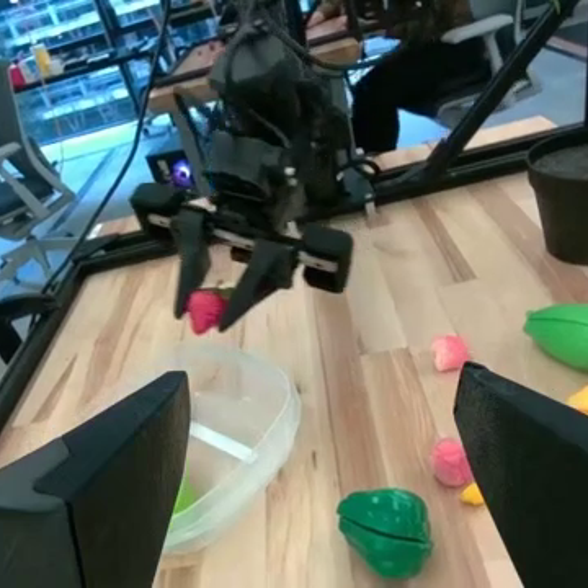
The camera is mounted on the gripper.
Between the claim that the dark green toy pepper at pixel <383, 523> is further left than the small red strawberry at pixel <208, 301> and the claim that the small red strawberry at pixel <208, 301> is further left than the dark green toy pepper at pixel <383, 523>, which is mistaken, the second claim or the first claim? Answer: the first claim
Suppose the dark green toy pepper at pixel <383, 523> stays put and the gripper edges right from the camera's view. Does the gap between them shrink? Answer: yes
